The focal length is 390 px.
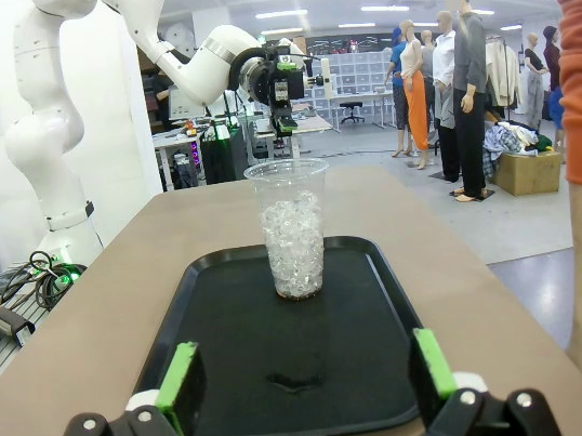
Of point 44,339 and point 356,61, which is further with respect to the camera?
point 356,61

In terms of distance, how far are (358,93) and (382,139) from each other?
34.33 inches

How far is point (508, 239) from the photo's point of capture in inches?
92.42

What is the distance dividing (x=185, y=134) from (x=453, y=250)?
3.020 metres

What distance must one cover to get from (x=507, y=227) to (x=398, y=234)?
2.401 m

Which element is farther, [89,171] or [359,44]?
[359,44]

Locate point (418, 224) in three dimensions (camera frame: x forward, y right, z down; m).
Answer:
(0.562, 0.188, 0.009)

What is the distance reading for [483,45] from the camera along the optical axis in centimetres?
253.9

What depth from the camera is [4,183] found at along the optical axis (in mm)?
1859

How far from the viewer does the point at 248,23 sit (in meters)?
5.263

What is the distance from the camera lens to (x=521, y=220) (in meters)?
2.571

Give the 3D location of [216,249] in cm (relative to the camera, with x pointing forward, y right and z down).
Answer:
(59.2, -11.3, 4.8)

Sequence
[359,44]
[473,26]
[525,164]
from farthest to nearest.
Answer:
[359,44] > [525,164] > [473,26]

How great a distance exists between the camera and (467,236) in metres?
2.499

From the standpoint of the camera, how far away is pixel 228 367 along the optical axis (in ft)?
1.083

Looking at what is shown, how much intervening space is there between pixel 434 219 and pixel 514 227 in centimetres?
235.0

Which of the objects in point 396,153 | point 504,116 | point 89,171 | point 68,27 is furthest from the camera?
point 396,153

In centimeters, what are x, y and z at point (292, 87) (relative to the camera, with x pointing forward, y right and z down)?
(62.0, 0.4, -21.3)

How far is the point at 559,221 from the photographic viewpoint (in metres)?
2.441

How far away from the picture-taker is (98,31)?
158.5 cm

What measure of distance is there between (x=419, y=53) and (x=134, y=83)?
3097 mm

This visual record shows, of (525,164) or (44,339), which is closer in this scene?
(44,339)

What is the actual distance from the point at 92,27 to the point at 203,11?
4.238 metres
